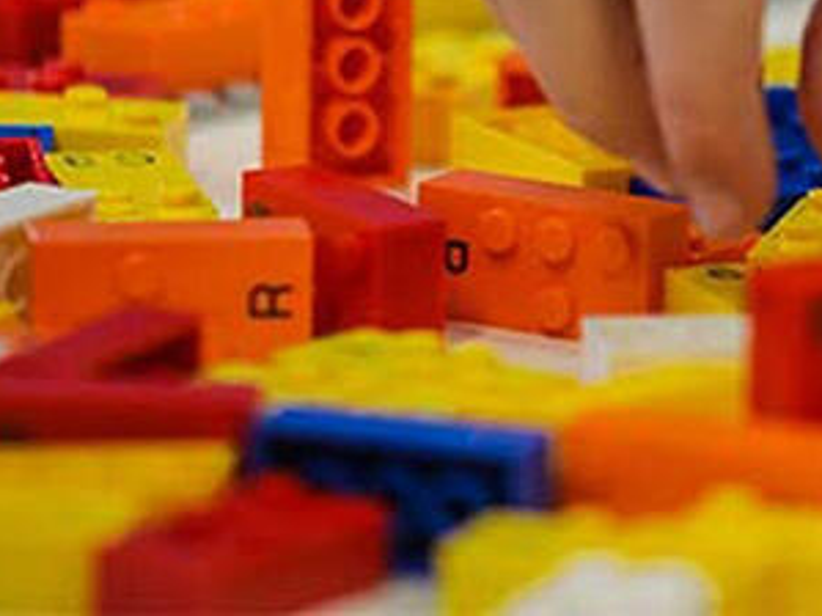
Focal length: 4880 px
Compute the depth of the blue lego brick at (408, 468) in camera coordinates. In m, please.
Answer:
0.465 m
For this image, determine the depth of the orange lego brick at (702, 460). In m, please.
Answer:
0.458 m
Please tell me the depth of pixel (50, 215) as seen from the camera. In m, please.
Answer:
0.524 m
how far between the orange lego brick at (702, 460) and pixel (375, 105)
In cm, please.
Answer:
13.2 cm
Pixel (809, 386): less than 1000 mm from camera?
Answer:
yes
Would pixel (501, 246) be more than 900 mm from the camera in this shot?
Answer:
no
